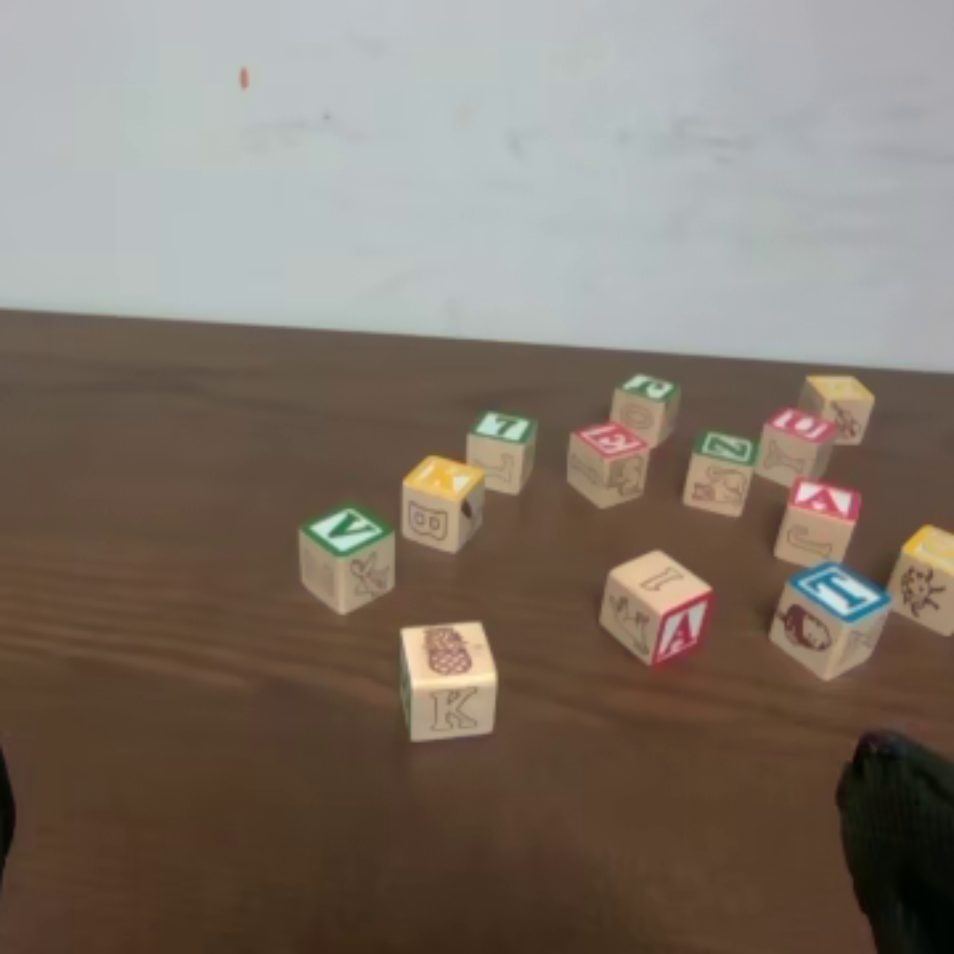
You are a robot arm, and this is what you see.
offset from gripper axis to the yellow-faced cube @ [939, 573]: right: 21.6 cm, then down: 11.9 cm
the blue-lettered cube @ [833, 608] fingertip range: 28.4 cm
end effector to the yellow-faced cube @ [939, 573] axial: 23.0 cm
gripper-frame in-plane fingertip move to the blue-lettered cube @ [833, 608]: right: 15.9 cm, then down: 11.7 cm
